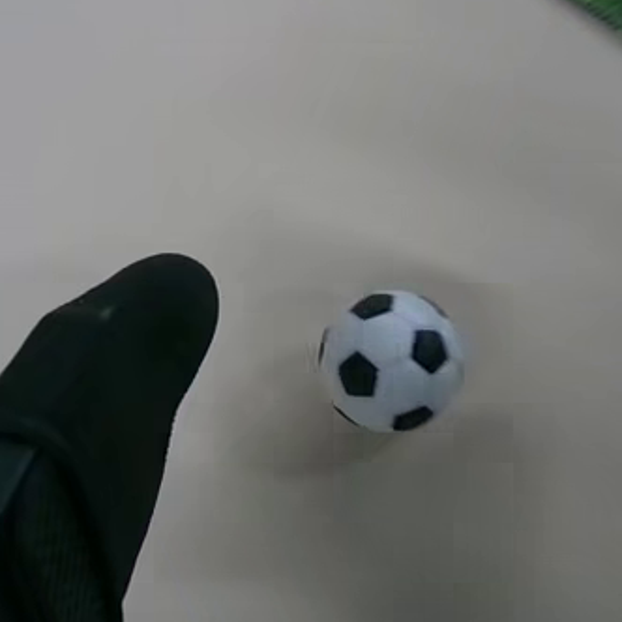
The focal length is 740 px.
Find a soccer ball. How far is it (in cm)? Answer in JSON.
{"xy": [388, 360], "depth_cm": 10.4}
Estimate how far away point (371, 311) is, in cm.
10.8
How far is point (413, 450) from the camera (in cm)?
11.5
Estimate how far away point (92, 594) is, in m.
0.068
